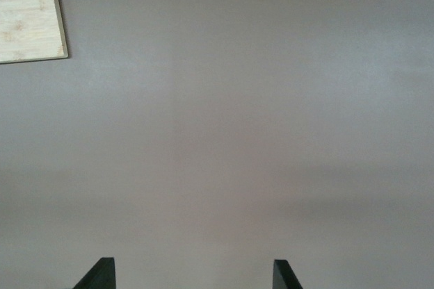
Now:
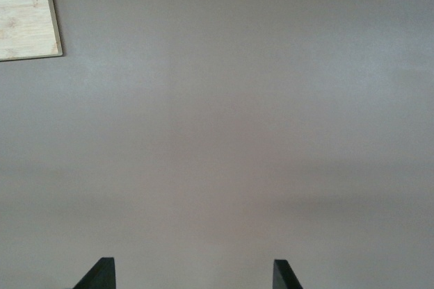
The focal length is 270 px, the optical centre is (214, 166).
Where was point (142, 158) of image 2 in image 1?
[145, 158]
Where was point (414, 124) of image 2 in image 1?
[415, 125]
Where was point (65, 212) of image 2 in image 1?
[69, 212]
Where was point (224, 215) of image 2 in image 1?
[226, 215]
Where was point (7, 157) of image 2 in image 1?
[12, 157]
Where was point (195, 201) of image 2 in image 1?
[198, 201]
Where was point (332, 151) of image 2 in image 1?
[333, 152]
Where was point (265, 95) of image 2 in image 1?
[267, 96]
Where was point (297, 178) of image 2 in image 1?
[299, 179]
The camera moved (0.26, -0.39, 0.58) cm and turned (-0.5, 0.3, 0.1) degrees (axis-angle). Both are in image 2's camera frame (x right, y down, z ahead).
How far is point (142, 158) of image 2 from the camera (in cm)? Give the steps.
Match in image 1: (145, 158)
Lens distortion: small
Without the rotation = (145, 158) rotated by (0.5, -0.3, -0.1) degrees = (143, 156)
Shift in y = 156 − 158 = -2 px, too small to triangulate
Depth ≈ 60.8 cm
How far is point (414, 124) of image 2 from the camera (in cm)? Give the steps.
Match in image 1: (415, 125)
Lens distortion: small
Without the rotation = (415, 125) rotated by (0.5, -0.3, -0.1) degrees = (413, 122)
Shift in y = 122 − 124 = -2 px, too small to triangulate
Depth ≈ 57.8 cm
